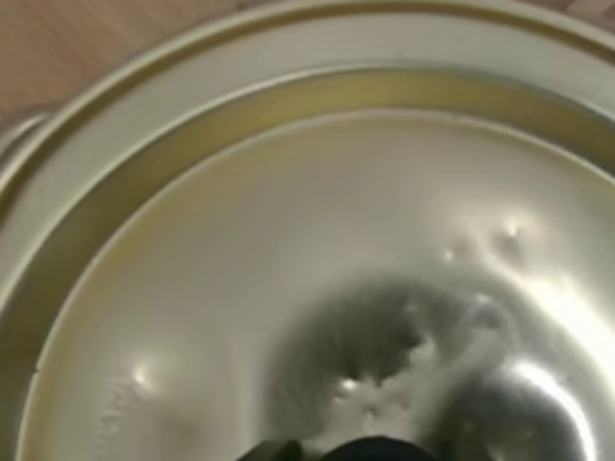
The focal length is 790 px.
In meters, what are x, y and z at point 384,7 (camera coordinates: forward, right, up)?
(0.132, 0.013, 0.037)

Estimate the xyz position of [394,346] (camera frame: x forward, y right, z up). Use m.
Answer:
(0.136, 0.015, -0.020)

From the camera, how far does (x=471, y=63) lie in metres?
0.128

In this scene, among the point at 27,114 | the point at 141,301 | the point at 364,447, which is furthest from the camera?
the point at 27,114

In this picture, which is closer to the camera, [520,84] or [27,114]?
[520,84]

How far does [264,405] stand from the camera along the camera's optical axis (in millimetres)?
142

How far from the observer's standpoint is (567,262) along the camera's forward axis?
13.0 cm

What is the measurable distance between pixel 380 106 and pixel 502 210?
27 mm

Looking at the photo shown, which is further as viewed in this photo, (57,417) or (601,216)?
(57,417)

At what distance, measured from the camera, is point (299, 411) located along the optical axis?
0.141 metres

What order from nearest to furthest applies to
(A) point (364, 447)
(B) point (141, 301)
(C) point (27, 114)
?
(A) point (364, 447), (B) point (141, 301), (C) point (27, 114)

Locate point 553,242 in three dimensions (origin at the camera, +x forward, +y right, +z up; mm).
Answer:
(130, 42, -2)

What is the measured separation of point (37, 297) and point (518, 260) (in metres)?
0.083

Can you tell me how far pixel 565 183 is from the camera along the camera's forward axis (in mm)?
130

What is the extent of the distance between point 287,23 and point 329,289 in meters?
0.045

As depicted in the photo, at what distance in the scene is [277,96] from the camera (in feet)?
0.451

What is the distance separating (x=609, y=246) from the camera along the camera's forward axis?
128 millimetres

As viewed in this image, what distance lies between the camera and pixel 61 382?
15.1 cm

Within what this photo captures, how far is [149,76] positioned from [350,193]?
0.125 ft

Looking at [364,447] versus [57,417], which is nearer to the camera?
[364,447]

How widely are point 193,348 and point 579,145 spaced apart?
0.076 m

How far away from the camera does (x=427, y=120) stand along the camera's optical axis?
13.5 cm
